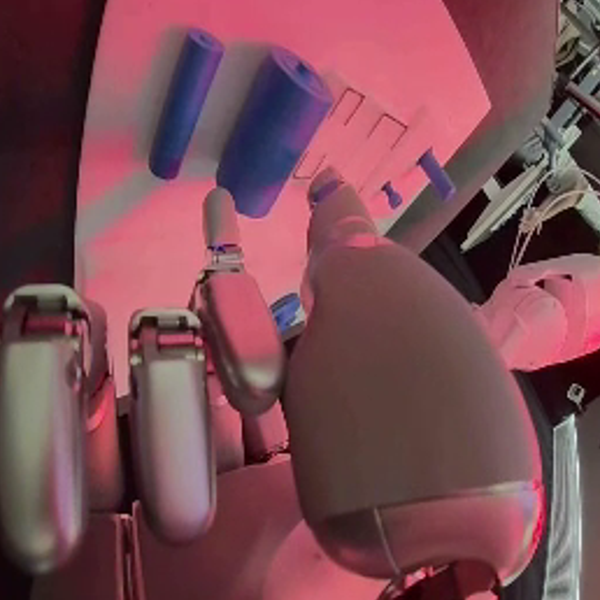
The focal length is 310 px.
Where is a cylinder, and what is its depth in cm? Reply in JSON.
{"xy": [287, 103], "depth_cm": 11.7}
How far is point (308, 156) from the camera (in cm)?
18.0
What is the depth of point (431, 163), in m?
0.275
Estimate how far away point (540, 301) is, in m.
0.304
